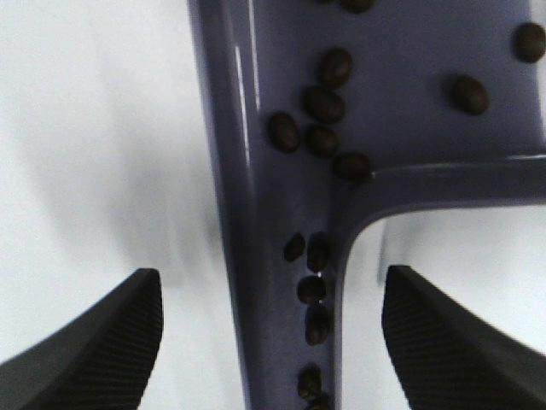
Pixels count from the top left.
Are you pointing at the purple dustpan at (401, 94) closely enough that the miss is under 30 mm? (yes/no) no
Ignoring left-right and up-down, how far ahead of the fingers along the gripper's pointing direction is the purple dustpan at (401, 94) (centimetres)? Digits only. 1.7
